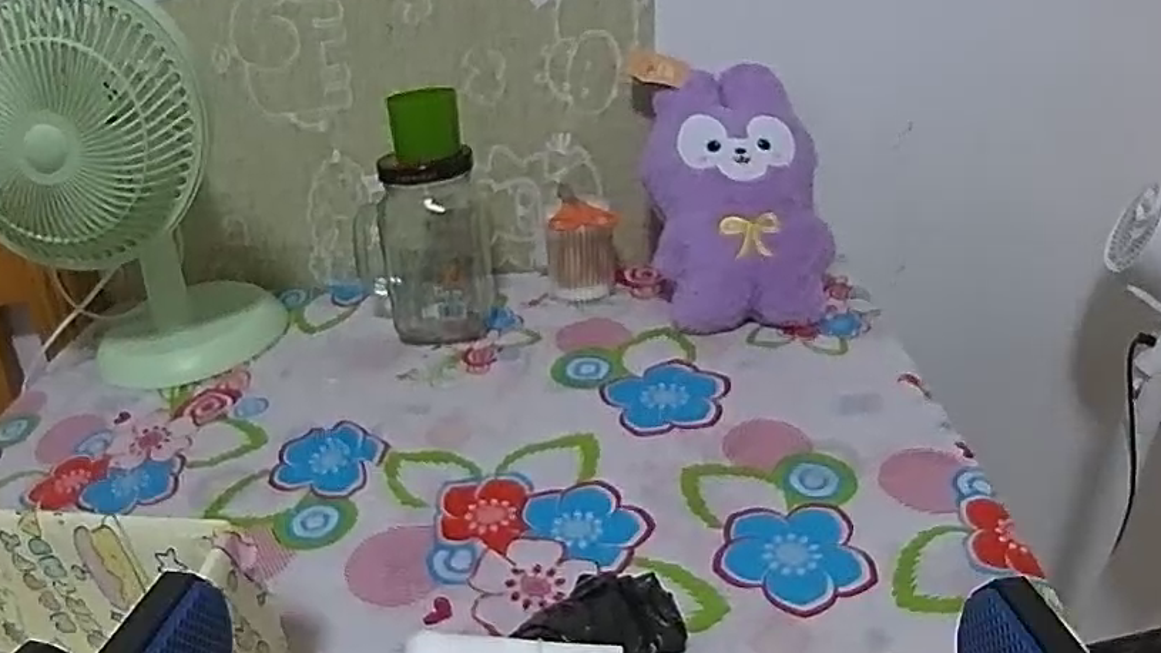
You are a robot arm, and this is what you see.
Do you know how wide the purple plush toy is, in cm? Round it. 12
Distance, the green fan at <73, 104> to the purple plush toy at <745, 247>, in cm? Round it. 49
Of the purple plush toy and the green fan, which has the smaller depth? green fan
